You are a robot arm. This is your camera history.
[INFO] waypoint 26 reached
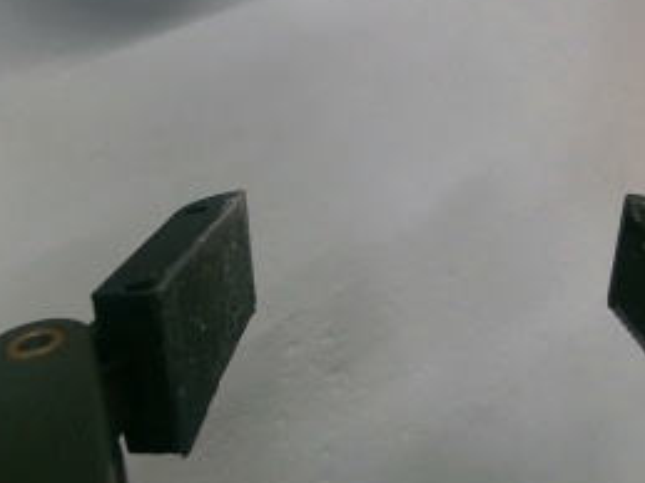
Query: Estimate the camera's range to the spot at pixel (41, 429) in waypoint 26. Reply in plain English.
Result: The scene depth at the spot at pixel (41, 429) in waypoint 26 is 2.4 inches.
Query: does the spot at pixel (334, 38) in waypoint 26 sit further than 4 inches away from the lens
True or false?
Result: True
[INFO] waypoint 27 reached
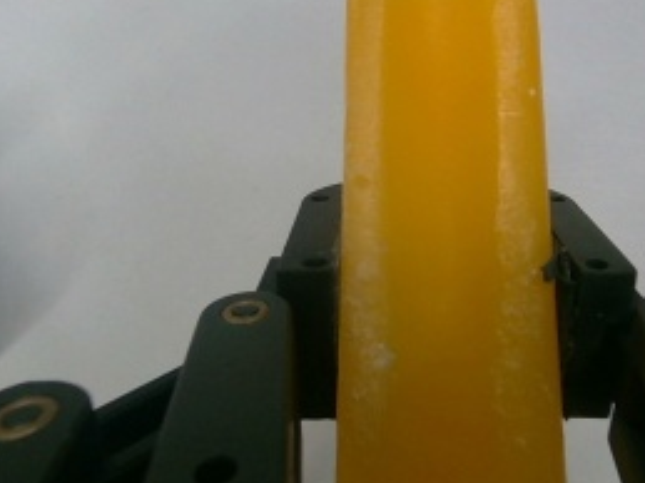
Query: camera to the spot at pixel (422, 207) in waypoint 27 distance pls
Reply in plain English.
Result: The image puts the spot at pixel (422, 207) in waypoint 27 at a depth of 3.2 inches.
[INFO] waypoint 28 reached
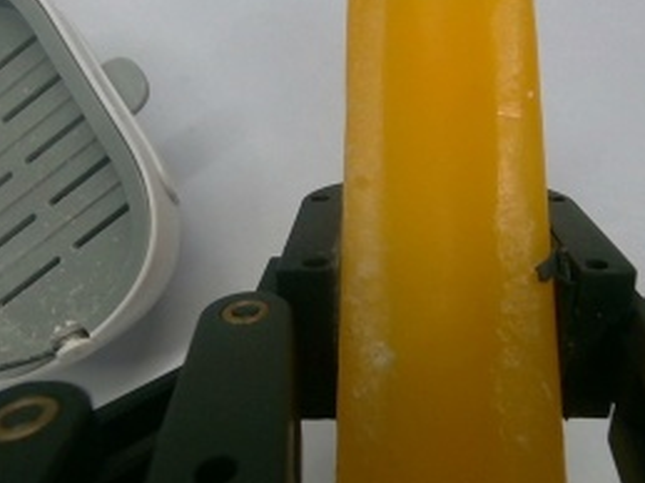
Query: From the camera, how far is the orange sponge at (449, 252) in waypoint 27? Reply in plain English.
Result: Relative to the camera, the orange sponge at (449, 252) in waypoint 27 sits at a depth of 3.1 inches.
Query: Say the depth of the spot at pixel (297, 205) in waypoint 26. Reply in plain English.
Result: The spot at pixel (297, 205) in waypoint 26 has a depth from the camera of 6.1 inches.
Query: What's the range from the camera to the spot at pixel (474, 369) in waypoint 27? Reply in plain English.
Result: The spot at pixel (474, 369) in waypoint 27 lies at roughly 3.0 inches from the camera.
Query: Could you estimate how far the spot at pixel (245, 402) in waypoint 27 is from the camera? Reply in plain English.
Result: The estimated depth of the spot at pixel (245, 402) in waypoint 27 from the camera is 2.4 inches.
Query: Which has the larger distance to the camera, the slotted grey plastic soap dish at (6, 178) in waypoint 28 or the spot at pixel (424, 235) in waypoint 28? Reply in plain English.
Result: Between the slotted grey plastic soap dish at (6, 178) in waypoint 28 and the spot at pixel (424, 235) in waypoint 28, the one lying at greater depth is the slotted grey plastic soap dish at (6, 178) in waypoint 28.
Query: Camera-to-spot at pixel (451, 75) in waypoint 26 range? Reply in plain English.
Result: The camera sees the spot at pixel (451, 75) in waypoint 26 at a depth of 6.8 inches.
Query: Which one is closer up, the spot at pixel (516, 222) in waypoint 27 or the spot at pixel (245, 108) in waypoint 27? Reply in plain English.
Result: Between the spot at pixel (516, 222) in waypoint 27 and the spot at pixel (245, 108) in waypoint 27, the one that comes first in depth is the spot at pixel (516, 222) in waypoint 27.
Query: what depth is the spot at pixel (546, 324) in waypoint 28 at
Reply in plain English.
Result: Relative to the camera, the spot at pixel (546, 324) in waypoint 28 sits at a depth of 3.0 inches.
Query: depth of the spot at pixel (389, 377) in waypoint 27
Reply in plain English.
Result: The image puts the spot at pixel (389, 377) in waypoint 27 at a depth of 3.0 inches.
